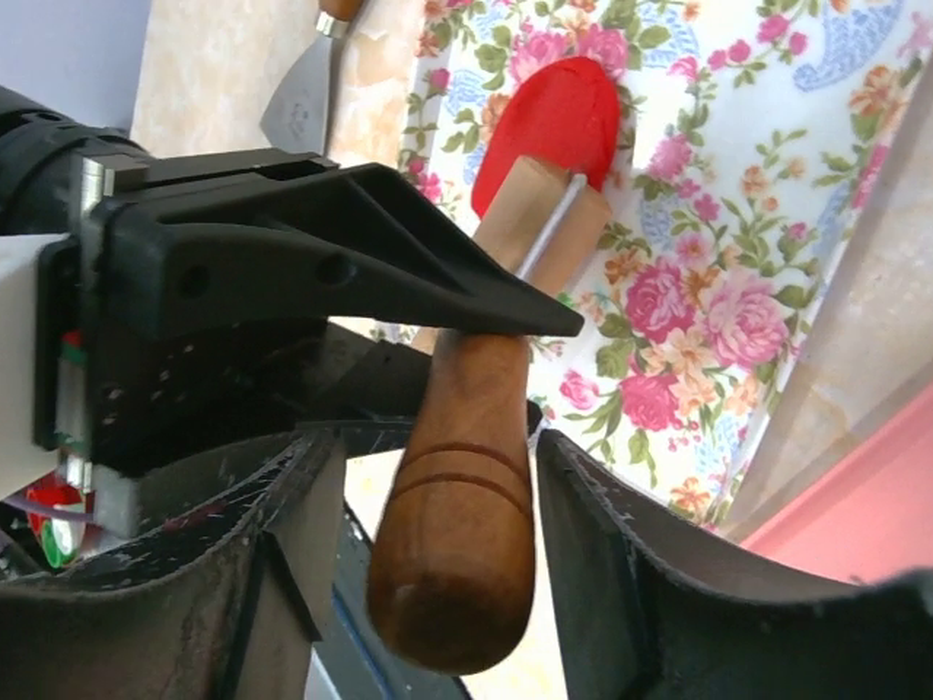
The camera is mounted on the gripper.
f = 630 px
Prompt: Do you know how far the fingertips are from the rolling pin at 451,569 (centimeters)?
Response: Close to 4.6 centimeters.

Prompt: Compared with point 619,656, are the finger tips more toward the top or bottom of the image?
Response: The finger tips are closer to the top edge than point 619,656.

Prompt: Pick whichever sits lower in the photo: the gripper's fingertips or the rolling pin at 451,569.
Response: The rolling pin at 451,569 is lower in the photo.

